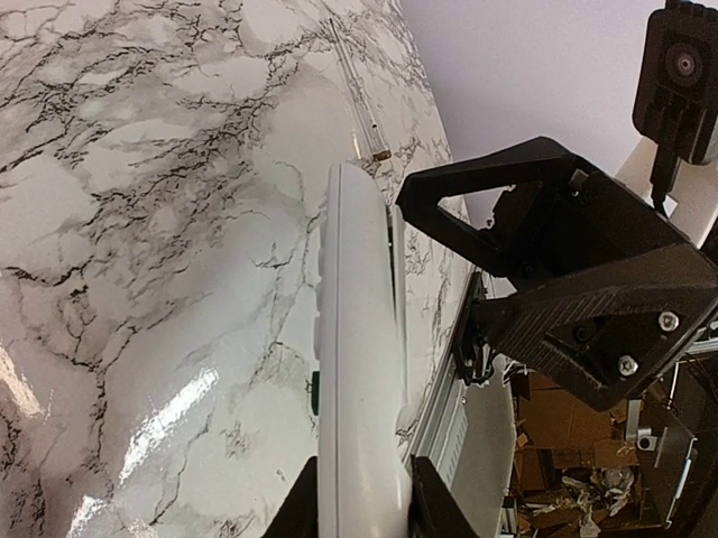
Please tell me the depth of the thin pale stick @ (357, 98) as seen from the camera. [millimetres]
Approximately 297 mm.

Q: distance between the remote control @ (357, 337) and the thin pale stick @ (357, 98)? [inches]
Somewhere around 10.7 in.

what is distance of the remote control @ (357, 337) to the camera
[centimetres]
It's 8.1 cm away.

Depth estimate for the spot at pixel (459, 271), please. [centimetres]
It's 50.1 cm away.

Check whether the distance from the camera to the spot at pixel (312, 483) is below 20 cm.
Yes

